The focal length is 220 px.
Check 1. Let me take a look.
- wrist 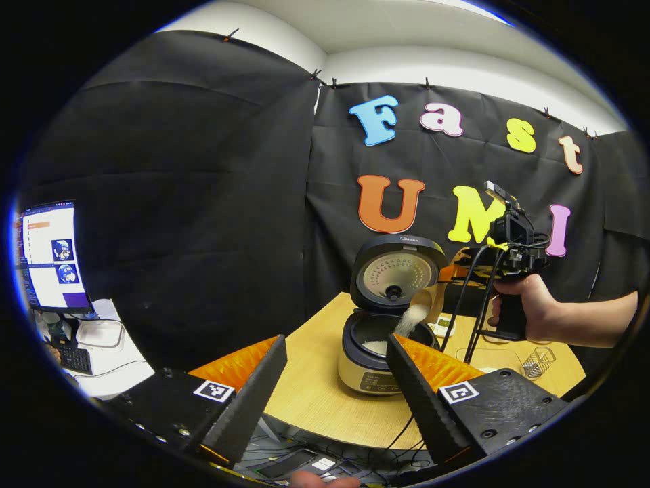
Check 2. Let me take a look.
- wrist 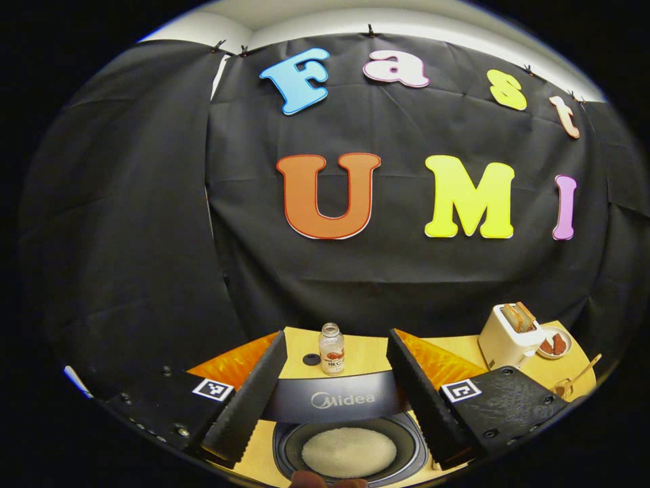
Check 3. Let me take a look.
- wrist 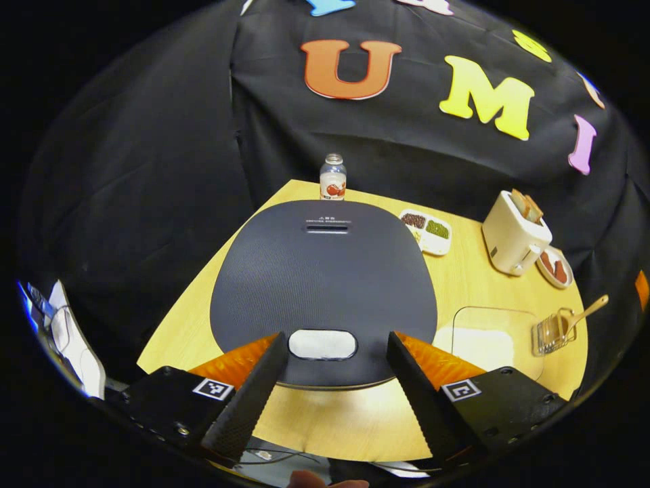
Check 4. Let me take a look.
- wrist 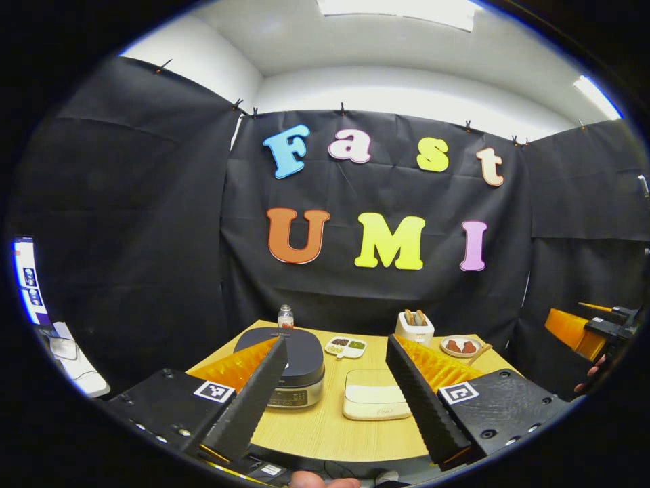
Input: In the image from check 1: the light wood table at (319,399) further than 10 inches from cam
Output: Yes
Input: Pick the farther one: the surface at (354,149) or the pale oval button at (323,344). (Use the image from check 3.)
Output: surface at (354,149)
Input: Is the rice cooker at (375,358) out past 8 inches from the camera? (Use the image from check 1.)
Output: Yes
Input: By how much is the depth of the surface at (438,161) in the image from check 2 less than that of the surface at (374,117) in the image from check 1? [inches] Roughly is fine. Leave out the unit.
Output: 14
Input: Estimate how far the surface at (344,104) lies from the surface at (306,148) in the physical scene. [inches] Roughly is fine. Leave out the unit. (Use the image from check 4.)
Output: 17
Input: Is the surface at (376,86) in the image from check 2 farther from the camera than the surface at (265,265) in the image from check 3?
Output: Yes
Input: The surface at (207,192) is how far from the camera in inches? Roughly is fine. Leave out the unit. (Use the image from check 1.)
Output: 26
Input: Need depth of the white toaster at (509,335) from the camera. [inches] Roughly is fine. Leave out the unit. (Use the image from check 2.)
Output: 13
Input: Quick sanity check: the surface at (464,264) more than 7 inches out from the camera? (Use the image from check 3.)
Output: Yes
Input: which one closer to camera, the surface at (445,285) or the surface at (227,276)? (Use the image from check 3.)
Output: surface at (227,276)
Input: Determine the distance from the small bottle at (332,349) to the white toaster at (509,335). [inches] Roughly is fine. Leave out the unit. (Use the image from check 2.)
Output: 17
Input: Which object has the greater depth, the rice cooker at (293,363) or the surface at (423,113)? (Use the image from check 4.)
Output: surface at (423,113)
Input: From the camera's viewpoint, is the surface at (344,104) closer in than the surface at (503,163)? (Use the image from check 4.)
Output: No
